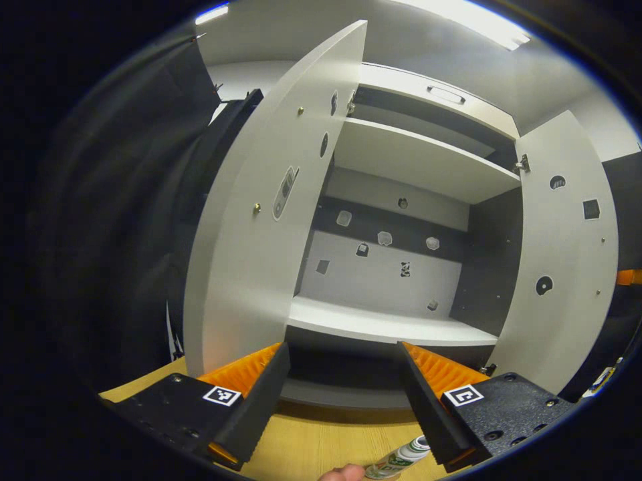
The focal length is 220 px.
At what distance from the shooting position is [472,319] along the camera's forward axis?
44.2 centimetres

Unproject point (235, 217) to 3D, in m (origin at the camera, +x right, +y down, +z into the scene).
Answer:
(-0.050, -0.015, 0.118)

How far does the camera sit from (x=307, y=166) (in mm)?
229

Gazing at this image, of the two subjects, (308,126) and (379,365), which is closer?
(308,126)

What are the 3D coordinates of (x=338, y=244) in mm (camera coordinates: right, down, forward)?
(49, 12, 617)

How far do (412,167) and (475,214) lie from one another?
0.296 m

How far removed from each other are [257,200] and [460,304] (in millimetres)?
663

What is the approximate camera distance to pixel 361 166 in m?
0.588

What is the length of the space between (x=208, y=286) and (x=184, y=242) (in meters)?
0.862

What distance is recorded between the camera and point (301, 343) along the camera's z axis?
60.1 centimetres

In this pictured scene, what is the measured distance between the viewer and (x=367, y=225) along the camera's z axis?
0.616 meters

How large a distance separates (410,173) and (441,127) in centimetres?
19.6

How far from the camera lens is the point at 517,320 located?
0.873 feet

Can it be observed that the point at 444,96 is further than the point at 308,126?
Yes

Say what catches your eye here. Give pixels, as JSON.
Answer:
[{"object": "wooden table", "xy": [319, 441]}, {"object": "bottle", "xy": [400, 459]}, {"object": "white cabinet", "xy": [386, 321]}]

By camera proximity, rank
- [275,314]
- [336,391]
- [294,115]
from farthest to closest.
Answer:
[336,391]
[275,314]
[294,115]

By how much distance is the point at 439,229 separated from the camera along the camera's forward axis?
0.598 meters

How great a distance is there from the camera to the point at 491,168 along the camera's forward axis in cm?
35.8
